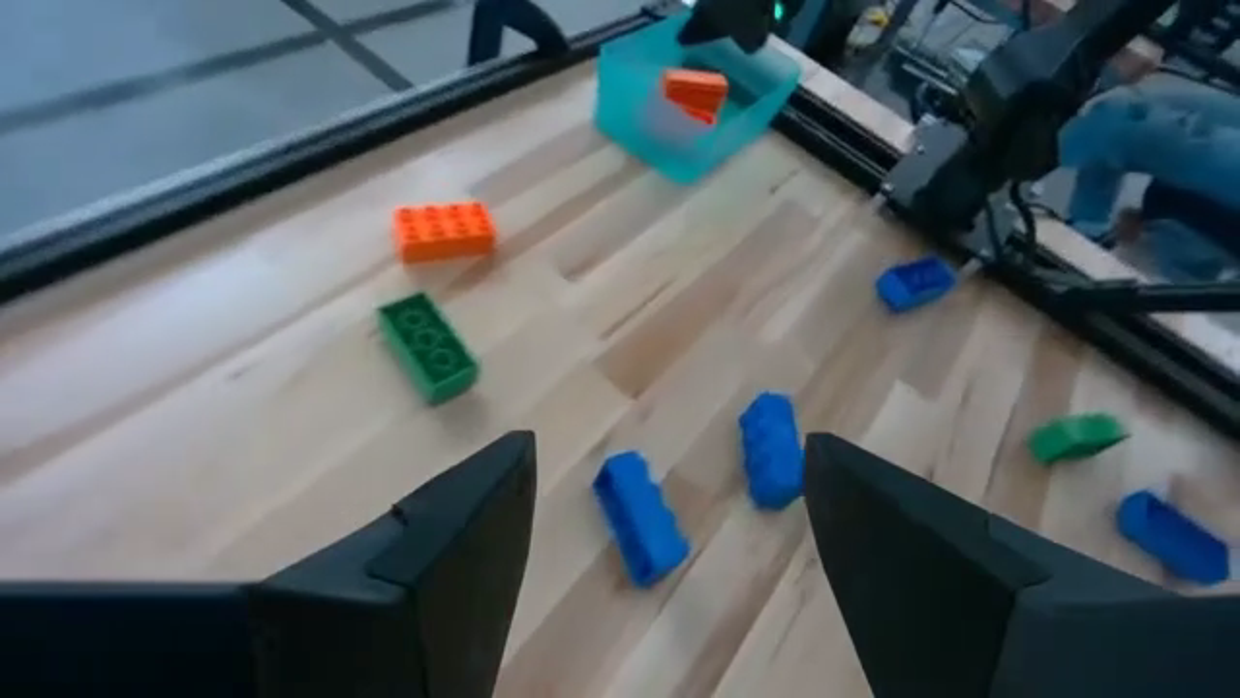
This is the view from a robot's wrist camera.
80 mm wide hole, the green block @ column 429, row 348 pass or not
Yes.
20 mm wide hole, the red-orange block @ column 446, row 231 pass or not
No.
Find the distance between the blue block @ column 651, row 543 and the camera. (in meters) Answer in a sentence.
The z-distance from the camera to the blue block @ column 651, row 543 is 0.318 m.
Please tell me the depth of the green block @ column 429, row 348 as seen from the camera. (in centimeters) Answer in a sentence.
The green block @ column 429, row 348 is at a depth of 36.1 cm.
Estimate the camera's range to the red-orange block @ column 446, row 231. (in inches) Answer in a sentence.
The camera sees the red-orange block @ column 446, row 231 at a depth of 16.5 in.
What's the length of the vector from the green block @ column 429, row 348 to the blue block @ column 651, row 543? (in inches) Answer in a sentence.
The distance of the green block @ column 429, row 348 from the blue block @ column 651, row 543 is about 6.5 in.
